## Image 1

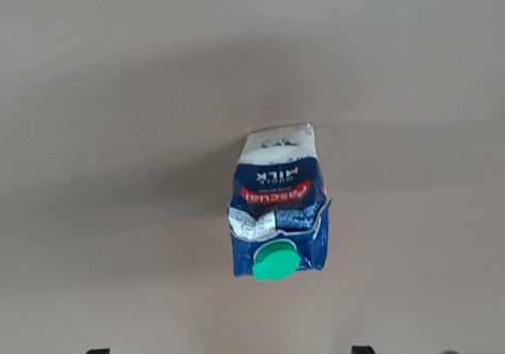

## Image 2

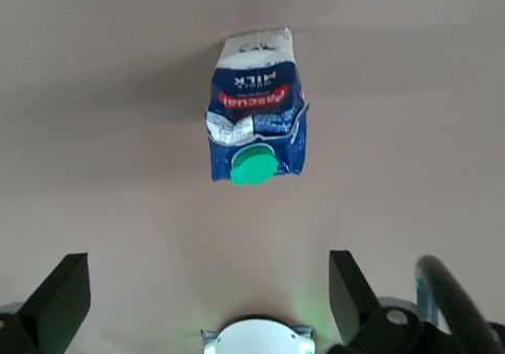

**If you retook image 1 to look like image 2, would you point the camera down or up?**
down

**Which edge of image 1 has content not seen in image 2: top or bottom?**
top

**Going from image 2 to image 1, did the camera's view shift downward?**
no

